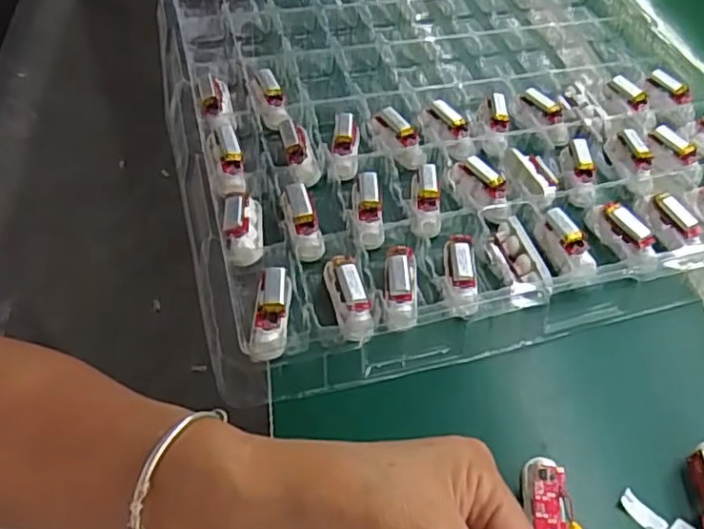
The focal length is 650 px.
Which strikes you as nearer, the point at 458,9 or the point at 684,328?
the point at 684,328

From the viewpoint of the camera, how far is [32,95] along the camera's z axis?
1688 millimetres

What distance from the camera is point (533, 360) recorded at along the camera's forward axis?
41.1 cm

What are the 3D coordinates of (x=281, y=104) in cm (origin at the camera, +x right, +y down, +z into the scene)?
(-5.7, -13.2, 53.2)

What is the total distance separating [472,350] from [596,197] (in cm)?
16.8

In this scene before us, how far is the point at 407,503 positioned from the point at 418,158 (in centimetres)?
32.4

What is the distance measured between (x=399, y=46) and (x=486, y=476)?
1.454 feet

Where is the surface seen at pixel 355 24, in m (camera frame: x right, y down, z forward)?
(0.004, -0.241, 0.640)

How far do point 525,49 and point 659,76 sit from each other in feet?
0.420

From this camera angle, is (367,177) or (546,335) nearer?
(546,335)

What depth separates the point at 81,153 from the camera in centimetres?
159.2

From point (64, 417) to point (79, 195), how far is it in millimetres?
1393

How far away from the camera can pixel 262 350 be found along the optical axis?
40.0 centimetres

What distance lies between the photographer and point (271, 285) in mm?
410

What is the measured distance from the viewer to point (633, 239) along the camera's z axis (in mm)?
446

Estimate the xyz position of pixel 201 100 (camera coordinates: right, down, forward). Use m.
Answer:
(-0.121, -0.133, 0.525)

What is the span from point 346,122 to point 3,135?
138.5 cm

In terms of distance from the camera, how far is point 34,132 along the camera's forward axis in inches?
63.71

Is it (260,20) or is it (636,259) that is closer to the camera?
(636,259)

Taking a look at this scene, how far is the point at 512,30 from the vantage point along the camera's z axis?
60.4cm

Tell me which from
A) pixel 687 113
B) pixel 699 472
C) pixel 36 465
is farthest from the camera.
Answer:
pixel 687 113

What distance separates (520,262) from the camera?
1.429ft

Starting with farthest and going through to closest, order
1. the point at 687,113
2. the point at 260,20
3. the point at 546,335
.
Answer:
the point at 260,20 → the point at 687,113 → the point at 546,335
